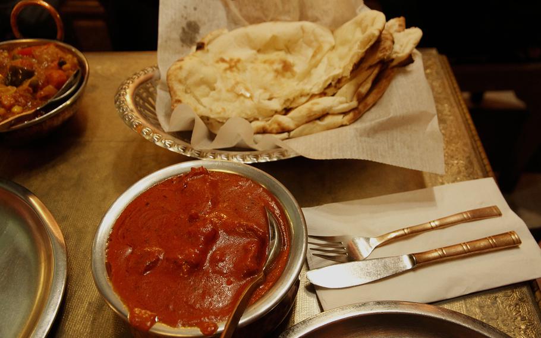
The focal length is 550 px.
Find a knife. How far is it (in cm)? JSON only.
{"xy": [404, 262], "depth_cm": 49.3}
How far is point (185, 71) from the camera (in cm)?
63.9
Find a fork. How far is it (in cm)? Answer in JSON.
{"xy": [368, 244], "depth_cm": 51.0}
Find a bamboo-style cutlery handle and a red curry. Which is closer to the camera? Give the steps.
Bamboo-style cutlery handle: pixel (443, 222), depth ≈ 53.0 cm
Red curry: pixel (192, 249), depth ≈ 42.4 cm
Depths: 42.4 < 53.0
Answer: red curry
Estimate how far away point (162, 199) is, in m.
0.473
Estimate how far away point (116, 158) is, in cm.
62.9
